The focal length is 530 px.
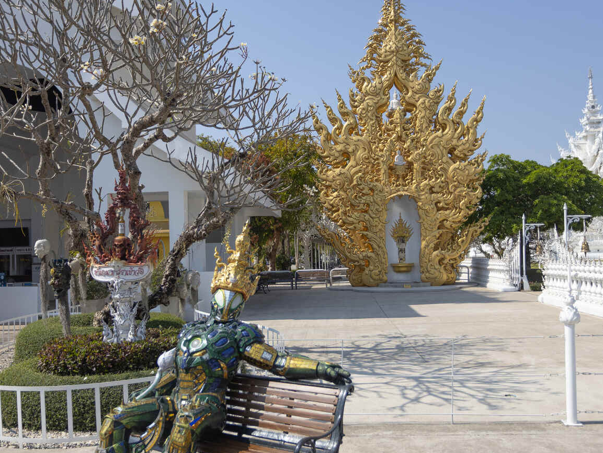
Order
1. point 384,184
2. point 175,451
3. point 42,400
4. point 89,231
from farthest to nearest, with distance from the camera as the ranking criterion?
1. point 384,184
2. point 89,231
3. point 42,400
4. point 175,451

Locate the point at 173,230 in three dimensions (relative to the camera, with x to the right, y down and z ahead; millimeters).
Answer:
(-3306, 98, 13733)

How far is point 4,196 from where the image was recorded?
7850 mm

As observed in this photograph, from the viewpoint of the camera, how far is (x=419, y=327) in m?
11.8

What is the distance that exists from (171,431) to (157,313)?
6273mm

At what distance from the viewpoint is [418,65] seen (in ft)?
75.9

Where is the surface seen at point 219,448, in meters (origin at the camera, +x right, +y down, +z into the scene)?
(-0.56, 1.53, 3.62)

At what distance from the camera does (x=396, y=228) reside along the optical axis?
74.0 feet

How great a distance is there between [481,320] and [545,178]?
14298mm

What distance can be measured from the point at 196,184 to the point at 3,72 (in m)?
8.92

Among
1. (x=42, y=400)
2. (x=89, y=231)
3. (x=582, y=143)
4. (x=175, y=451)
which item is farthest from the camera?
(x=582, y=143)

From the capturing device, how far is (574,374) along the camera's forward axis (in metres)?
5.10

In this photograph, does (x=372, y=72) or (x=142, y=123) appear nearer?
(x=142, y=123)

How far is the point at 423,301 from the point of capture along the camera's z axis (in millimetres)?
17427

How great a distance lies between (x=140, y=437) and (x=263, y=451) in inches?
34.3

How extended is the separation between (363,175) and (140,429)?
19038mm

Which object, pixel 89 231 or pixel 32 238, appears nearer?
pixel 89 231

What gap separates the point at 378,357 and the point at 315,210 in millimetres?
26601

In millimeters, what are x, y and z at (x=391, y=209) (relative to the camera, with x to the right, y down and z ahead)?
(3868, -710, 22693)

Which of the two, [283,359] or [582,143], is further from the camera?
[582,143]

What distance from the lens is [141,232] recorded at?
6.93 metres

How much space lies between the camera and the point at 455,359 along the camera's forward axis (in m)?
8.30

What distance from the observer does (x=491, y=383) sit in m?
6.82
